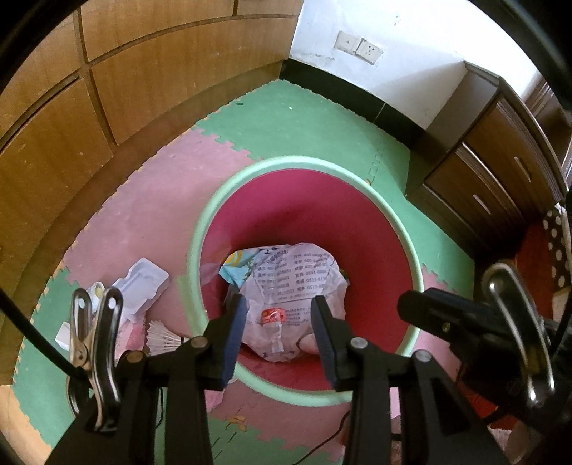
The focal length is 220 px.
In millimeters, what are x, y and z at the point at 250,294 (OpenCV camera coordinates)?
(-36, 68, 287)

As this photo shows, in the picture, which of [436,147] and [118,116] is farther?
[436,147]

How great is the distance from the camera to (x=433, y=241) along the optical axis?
22.64 inches

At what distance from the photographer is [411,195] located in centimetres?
59.3

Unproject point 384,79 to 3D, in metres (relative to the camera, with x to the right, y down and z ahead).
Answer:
(0.423, -0.649, 0.601)

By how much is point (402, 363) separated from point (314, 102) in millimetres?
945

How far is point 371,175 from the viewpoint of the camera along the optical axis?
24.79 inches

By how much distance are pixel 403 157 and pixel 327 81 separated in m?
0.459

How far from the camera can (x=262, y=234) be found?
1.084 ft

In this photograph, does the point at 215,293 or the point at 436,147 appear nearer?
the point at 215,293

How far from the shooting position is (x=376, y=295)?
0.895ft

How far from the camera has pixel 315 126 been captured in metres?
0.680

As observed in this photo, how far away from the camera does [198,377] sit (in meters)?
0.062

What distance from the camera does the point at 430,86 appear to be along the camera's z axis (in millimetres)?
509

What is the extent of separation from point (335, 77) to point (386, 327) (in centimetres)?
94.5

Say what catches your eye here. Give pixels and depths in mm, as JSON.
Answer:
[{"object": "bin", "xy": [215, 200], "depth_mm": 191}]

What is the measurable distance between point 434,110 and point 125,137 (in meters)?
1.027
